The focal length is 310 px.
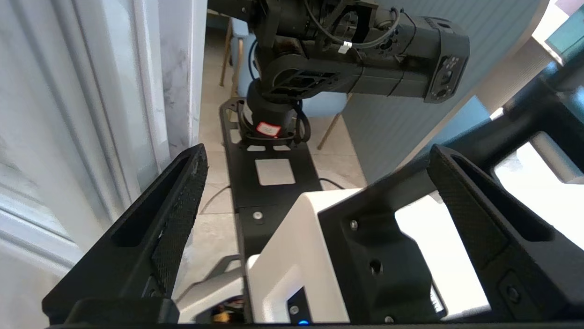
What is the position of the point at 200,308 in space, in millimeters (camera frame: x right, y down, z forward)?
(-268, 418, 888)

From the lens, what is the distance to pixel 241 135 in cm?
54.0

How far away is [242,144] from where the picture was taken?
0.54 meters

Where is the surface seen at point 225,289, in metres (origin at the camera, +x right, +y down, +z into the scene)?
(-0.201, 0.377, 0.924)

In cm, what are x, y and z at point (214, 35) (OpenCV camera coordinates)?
(-53.3, -88.8, 211.1)

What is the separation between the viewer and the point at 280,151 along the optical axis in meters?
0.56

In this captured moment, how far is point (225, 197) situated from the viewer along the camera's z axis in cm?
141.5

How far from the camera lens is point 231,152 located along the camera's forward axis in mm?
528

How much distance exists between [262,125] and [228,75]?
150.6 cm

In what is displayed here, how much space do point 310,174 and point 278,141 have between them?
3.27 inches

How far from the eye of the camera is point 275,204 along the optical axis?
495mm

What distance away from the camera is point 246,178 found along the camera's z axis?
1.661 feet

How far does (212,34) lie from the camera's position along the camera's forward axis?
2090mm

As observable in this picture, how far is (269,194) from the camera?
19.77 inches
